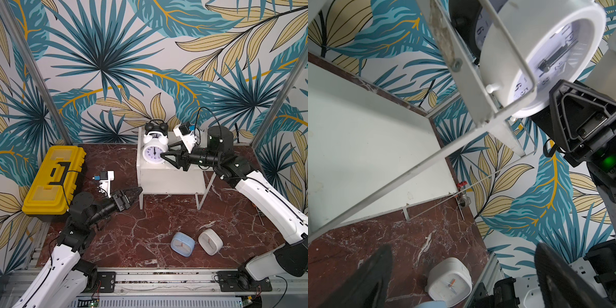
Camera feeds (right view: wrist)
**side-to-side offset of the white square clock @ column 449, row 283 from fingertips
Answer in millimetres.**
Left by 33 millimetres.

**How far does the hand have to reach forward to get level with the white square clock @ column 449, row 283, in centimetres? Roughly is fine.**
17 centimetres.

